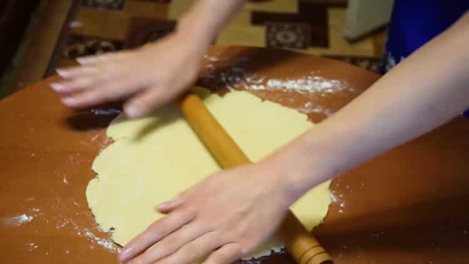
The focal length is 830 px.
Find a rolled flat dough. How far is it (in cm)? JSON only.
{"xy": [187, 162], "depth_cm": 100.8}
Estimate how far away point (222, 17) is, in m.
1.07
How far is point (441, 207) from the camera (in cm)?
98.3
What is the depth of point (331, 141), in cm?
85.2
